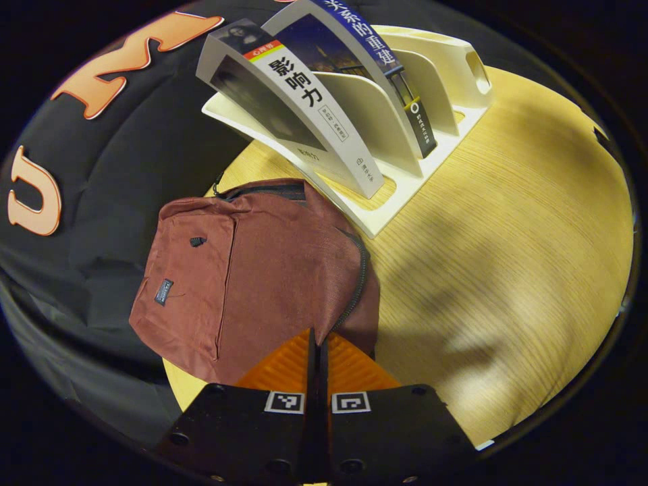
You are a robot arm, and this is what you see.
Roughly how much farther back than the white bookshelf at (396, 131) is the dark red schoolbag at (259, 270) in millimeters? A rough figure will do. 52 millimeters
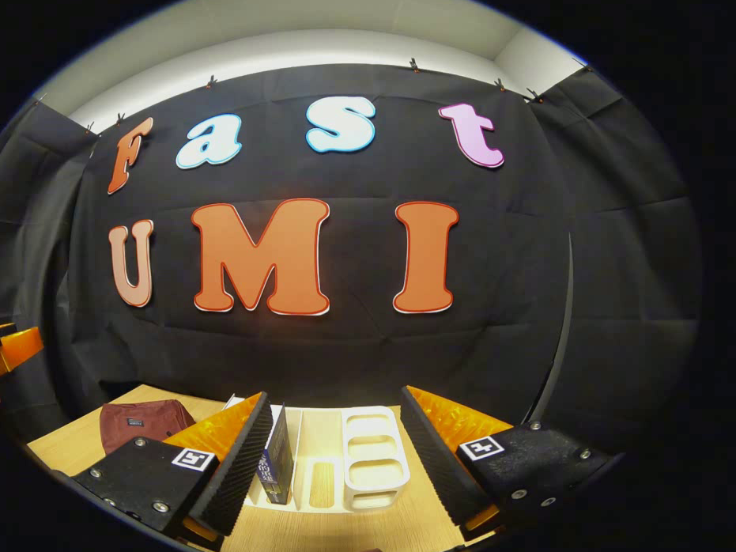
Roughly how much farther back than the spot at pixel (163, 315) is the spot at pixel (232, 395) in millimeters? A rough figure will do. 97 millimeters
